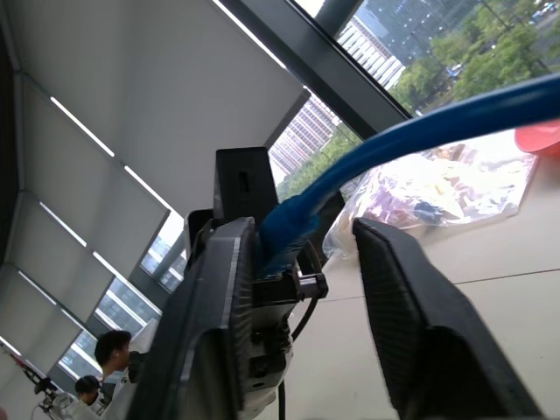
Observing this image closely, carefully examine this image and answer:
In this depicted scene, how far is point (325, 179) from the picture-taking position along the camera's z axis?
85 millimetres

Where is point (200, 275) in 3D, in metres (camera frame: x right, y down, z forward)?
(-0.015, 0.013, 0.069)

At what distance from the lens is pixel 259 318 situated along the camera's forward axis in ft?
0.505

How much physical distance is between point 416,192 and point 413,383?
0.488 m

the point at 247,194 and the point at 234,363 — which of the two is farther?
the point at 247,194

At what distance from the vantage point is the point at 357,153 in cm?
7.7

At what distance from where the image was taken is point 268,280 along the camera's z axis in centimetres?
13.8

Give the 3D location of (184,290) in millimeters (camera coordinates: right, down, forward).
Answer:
(-17, 16, 67)

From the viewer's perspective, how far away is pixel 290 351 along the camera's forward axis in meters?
0.178

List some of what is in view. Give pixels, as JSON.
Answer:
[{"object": "cable", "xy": [419, 130]}]

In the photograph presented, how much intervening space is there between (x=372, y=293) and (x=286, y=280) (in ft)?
0.197

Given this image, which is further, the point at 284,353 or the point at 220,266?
the point at 284,353

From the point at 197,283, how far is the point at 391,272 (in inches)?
1.55

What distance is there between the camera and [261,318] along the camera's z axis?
15.5 cm

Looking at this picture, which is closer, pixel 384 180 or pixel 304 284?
pixel 304 284

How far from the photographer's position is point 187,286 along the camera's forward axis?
0.221 feet

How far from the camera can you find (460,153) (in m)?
0.496

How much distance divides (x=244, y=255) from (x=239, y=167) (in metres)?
0.072
